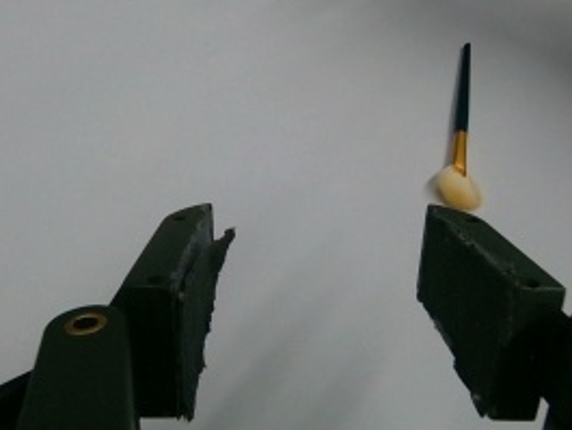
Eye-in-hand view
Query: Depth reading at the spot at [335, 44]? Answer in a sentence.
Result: Measured from the camera, the spot at [335, 44] is 31.9 cm away.
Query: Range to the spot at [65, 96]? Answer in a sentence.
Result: Measured from the camera, the spot at [65, 96] is 25.2 cm away.
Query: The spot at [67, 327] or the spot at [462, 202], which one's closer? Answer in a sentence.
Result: Of the spot at [462, 202] and the spot at [67, 327], the shallower in depth is the spot at [67, 327].
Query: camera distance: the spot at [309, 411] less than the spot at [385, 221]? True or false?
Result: True
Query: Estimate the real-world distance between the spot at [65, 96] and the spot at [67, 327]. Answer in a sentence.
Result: From the spot at [65, 96] to the spot at [67, 327] it is 22.1 cm.
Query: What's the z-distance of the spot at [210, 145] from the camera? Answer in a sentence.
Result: From the lens, the spot at [210, 145] is about 24.4 cm away.
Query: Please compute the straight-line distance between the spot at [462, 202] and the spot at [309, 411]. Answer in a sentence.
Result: The direct distance between the spot at [462, 202] and the spot at [309, 411] works out to 13.0 cm.
